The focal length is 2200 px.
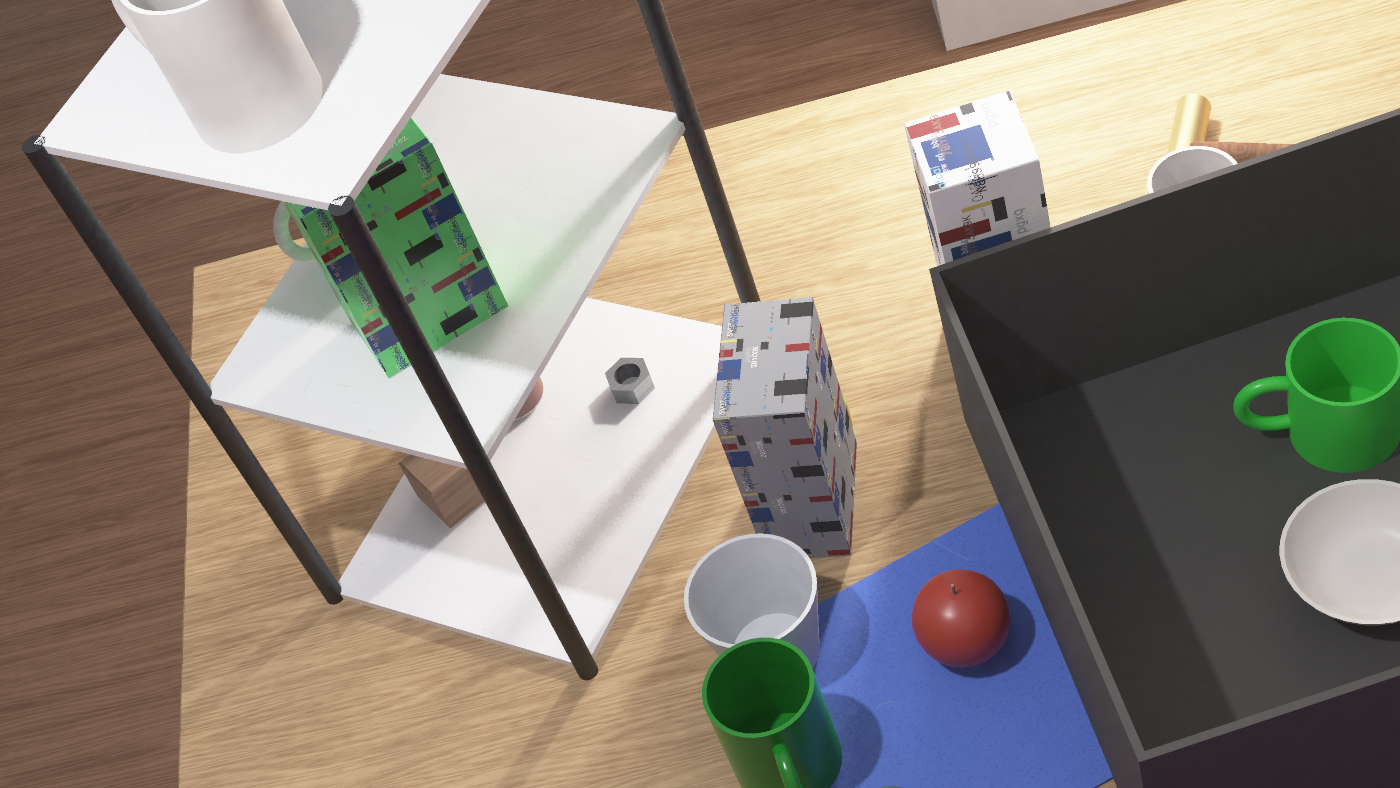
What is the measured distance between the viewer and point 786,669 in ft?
4.731

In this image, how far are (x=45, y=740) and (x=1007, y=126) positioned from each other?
168.9 cm

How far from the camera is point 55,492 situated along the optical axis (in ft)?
9.716

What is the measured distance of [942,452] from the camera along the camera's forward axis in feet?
5.255

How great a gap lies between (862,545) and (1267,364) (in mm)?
319

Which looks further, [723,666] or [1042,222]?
[1042,222]

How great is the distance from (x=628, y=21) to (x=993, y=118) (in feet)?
6.011

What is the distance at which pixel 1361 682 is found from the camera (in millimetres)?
1224

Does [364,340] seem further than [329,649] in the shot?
No

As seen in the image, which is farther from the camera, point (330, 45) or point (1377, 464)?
point (1377, 464)

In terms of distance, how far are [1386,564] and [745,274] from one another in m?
0.502

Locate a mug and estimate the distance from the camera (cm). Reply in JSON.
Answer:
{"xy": [1336, 376], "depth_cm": 153.9}

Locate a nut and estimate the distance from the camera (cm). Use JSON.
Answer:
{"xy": [626, 372], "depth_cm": 170.3}

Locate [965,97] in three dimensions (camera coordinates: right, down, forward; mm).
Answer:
(220, -245, 1820)

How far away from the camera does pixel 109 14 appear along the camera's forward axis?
3.597 metres

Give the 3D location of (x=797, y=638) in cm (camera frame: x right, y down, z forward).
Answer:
(6.5, 16.2, 145.5)

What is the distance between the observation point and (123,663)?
275.2cm

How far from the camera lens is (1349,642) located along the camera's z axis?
142.7 centimetres

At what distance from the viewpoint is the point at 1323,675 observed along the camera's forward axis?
1.417m
